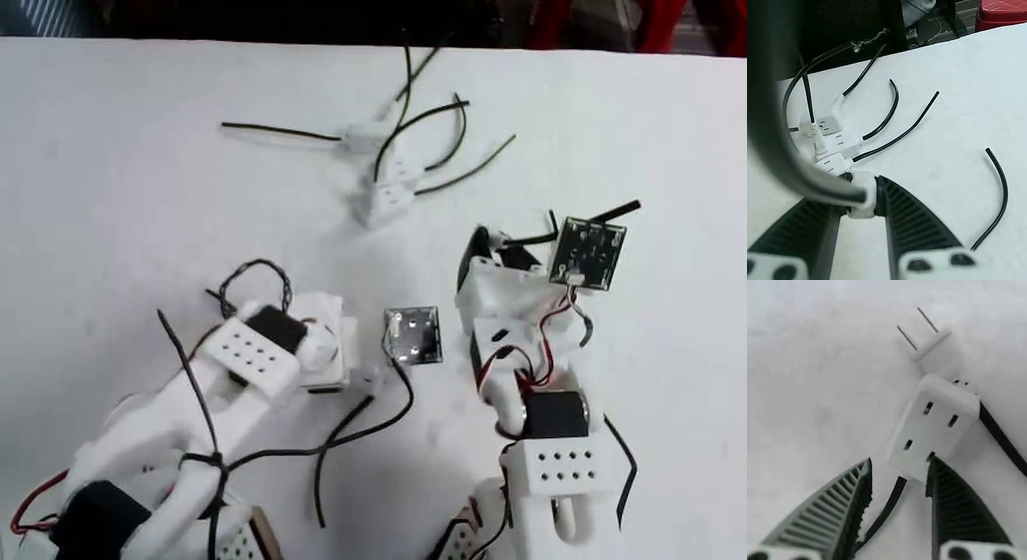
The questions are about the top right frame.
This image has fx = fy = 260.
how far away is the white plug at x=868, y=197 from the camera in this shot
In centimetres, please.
11.7

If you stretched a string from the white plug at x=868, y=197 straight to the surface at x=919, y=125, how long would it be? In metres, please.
0.205

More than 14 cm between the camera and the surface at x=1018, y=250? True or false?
true

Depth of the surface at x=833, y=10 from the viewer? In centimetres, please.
48.3

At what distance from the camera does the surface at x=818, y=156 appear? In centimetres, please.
28.8

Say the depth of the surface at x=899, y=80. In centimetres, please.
37.0

